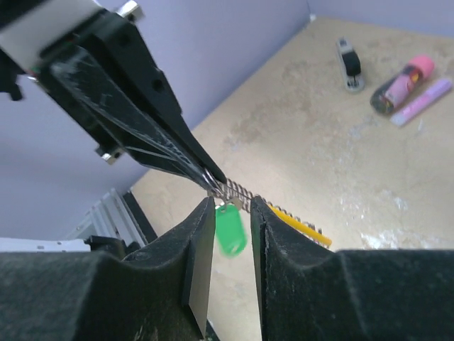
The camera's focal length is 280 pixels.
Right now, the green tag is 5 centimetres from the gripper tips.
